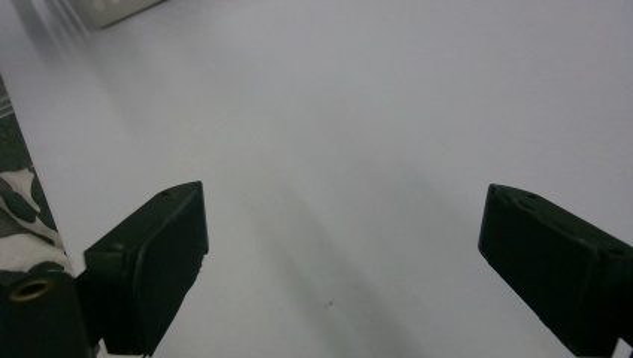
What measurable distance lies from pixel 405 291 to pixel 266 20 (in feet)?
0.872

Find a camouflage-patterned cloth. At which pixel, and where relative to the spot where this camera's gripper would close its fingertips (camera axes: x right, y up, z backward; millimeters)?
(23, 217), offset (-273, -28, -178)

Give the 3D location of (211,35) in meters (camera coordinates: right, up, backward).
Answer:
(-0.098, 0.134, -0.302)

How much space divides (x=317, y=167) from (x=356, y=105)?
0.063 metres

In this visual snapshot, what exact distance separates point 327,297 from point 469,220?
4.00 inches

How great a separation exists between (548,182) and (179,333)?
24.9 centimetres

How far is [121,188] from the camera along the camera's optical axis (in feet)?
0.756

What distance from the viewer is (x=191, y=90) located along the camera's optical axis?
270 mm

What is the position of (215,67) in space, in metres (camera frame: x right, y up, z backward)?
(-0.087, 0.096, -0.280)

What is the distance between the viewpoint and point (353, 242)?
20.2 cm

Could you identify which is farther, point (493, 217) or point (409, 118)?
point (409, 118)

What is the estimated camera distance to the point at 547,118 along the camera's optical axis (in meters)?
0.237

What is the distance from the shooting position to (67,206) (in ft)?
0.743

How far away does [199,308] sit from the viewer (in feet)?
0.622

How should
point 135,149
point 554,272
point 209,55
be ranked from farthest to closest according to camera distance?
point 209,55 > point 135,149 > point 554,272

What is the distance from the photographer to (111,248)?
0.061m

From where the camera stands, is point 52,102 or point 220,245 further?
point 52,102

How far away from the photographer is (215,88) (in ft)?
0.883
